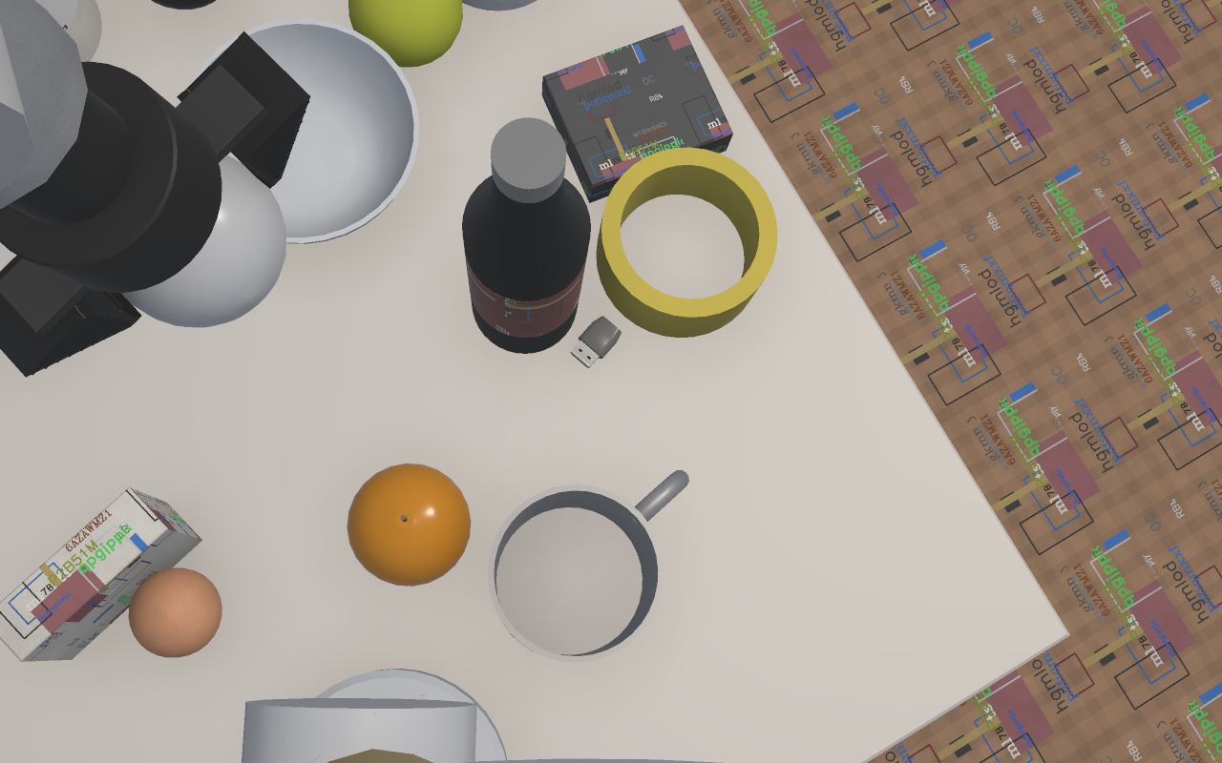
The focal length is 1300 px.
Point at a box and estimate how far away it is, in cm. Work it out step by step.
Location: (634, 108)
Endpoints: (613, 50), (652, 153)
Size in the image = √((652 − 613)² + (153 − 50)²) = 110 px
Physical size ≈ 6.5 cm
Depth = focal length × physical size / size in the image = 1300 × 6.5 / 110 = 76.8 cm
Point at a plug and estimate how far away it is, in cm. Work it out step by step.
Location: (596, 341)
Endpoints: (579, 360), (612, 323)
Size in the image = √((612 − 579)² + (360 − 323)²) = 50 px
Physical size ≈ 2.7 cm
Depth = focal length × physical size / size in the image = 1300 × 2.7 / 50 = 70.2 cm
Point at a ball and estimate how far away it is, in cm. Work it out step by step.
Location: (175, 612)
Endpoints: (129, 612), (221, 612)
Size in the image = 221 − 129 = 92 px
Physical size ≈ 4.4 cm
Depth = focal length × physical size / size in the image = 1300 × 4.4 / 92 = 62.2 cm
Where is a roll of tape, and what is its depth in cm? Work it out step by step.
Location: (707, 186)
Endpoints: (641, 327), (727, 157)
Size in the image = √((727 − 641)² + (327 − 157)²) = 191 px
Physical size ≈ 10.5 cm
Depth = focal length × physical size / size in the image = 1300 × 10.5 / 191 = 71.5 cm
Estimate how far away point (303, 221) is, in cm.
73.2
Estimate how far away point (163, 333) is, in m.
0.724
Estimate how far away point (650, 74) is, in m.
0.745
